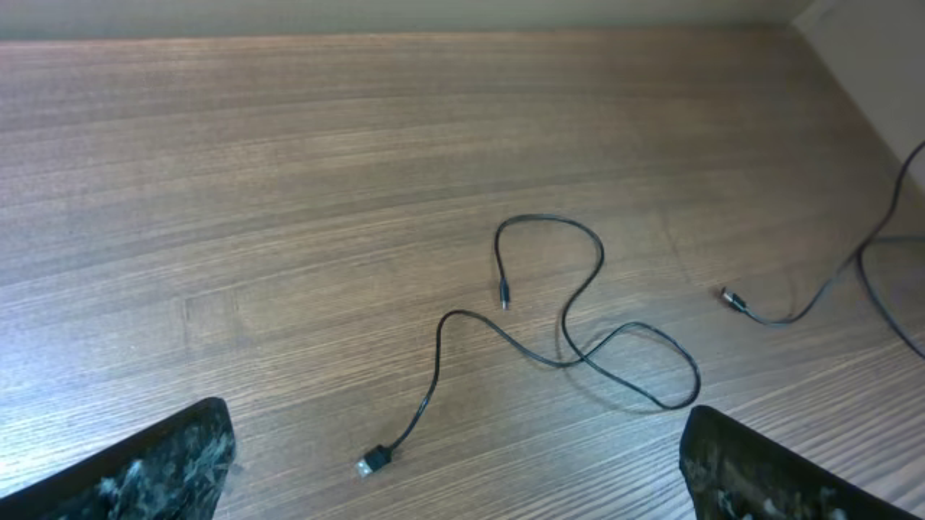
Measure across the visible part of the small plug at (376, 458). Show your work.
True span ≈ 2.7 cm
Endpoints: (359, 472), (389, 449)
Span in the image = √((389 - 359)² + (472 - 449)²) = 38 px
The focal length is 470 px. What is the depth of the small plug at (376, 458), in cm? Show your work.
Distance from the camera = focal length × true span / span in the image = 470 × 2.7 / 38 = 33.4 cm
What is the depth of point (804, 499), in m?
0.063
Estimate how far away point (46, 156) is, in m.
0.389
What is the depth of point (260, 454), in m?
0.338
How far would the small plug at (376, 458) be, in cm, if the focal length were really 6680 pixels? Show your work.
Distance from the camera = focal length × true span / span in the image = 6680 × 2.7 / 38 = 474.6 cm
